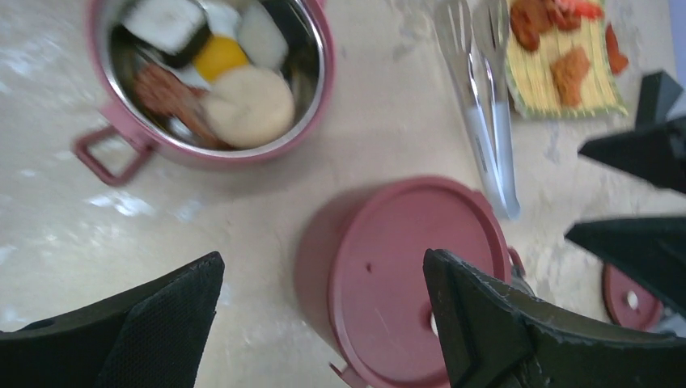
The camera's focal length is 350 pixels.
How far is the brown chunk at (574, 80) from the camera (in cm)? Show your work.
Physical size ≈ 5.7 cm
Edge pixels: (565, 55), (581, 99)
Size in pixels = √((581 − 565)² + (99 − 55)²) = 47 px
Distance = focal length × physical size ÷ size in pixels = 350 × 5.7 ÷ 47 = 42.4 cm
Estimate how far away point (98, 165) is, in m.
0.232
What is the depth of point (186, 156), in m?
0.258
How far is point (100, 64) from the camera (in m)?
0.186
